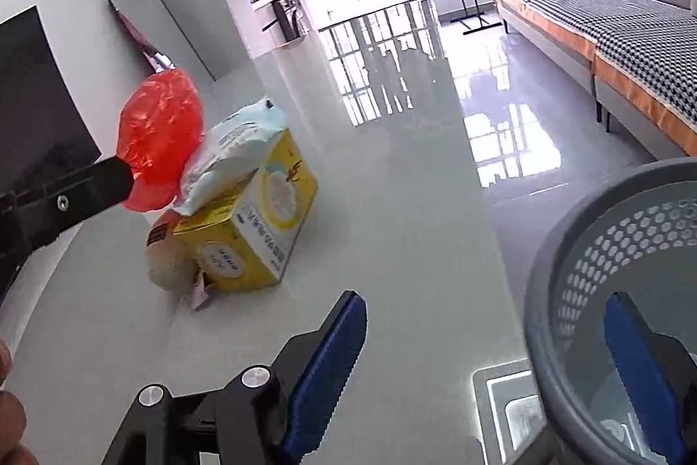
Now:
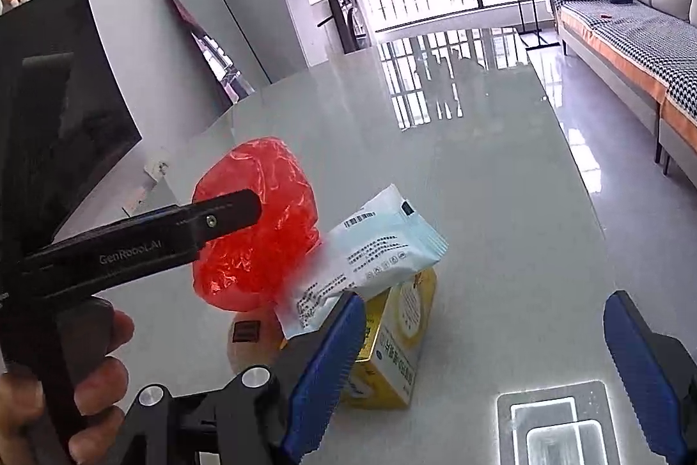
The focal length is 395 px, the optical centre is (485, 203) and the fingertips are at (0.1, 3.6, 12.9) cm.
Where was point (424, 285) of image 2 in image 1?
[301, 184]
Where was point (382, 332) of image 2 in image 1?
[244, 201]
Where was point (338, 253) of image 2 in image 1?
[214, 140]
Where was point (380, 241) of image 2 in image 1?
[242, 126]
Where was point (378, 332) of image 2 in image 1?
[240, 199]
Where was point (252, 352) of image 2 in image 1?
[161, 248]
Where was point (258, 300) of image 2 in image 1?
[161, 196]
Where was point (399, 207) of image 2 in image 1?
[264, 106]
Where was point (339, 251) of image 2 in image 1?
[215, 139]
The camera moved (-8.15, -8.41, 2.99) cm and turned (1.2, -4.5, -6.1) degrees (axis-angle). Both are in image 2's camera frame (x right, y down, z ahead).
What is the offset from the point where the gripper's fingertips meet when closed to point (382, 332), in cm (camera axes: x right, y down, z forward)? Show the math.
Match in image 1: (244, 201)
Lens distortion: too large to triangulate
Estimated depth ≈ 20.8 cm
Right of the camera ≈ -5.8 cm
Down from the camera ≈ 7.2 cm
Offset = (right, down, depth) - fingertips = (-5.8, 7.2, 20.8) - (0.1, 3.6, 12.9) = (-5.9, 3.6, 7.9) cm
Between the fingers? no
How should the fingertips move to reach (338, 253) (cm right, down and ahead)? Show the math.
Match in image 1: (214, 140)
Lens distortion: too large to triangulate
Estimated depth ≈ 20.8 cm
Right of the camera ≈ -8.2 cm
Down from the camera ≈ 2.8 cm
Offset = (right, down, depth) - fingertips = (-8.2, 2.8, 20.8) - (0.1, 3.6, 12.9) = (-8.3, -0.8, 7.9) cm
Between the fingers? no
